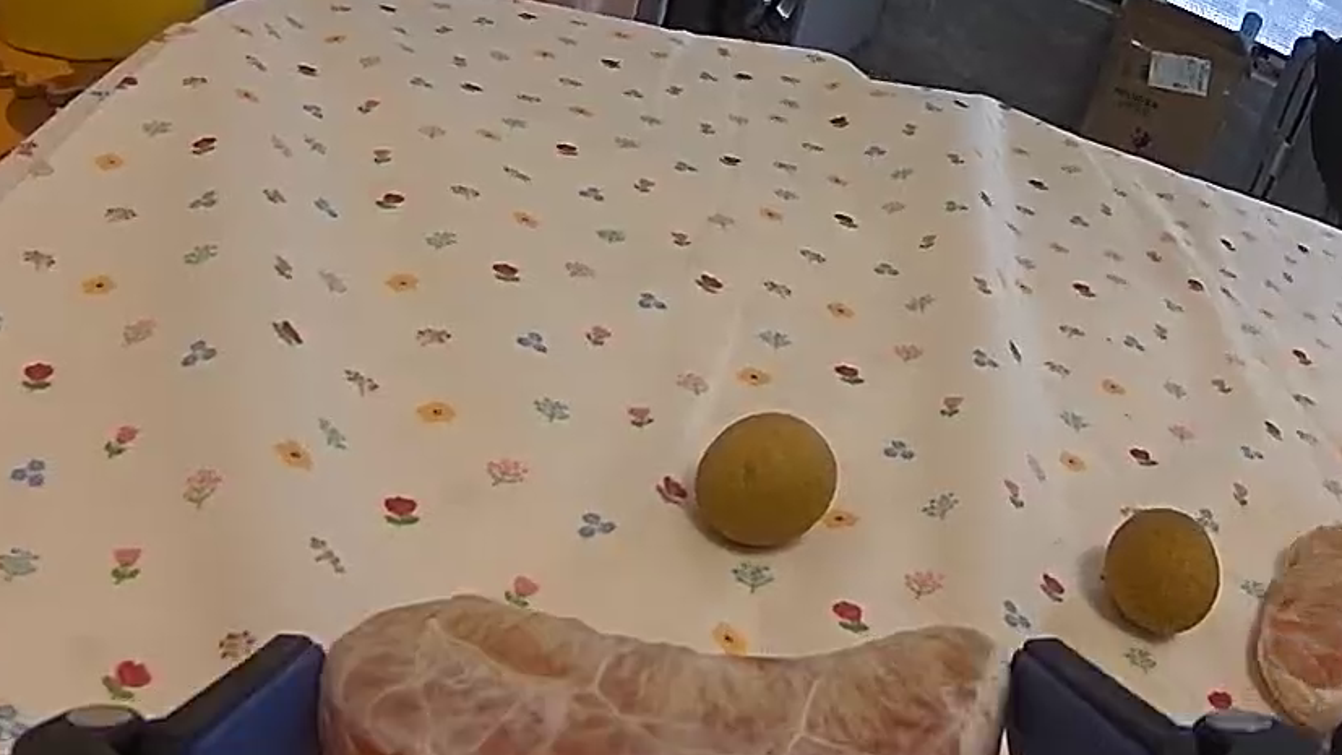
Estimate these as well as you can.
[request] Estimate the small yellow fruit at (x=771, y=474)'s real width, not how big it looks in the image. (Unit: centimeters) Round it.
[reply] 3
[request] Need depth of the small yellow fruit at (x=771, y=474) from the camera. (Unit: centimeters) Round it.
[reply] 23
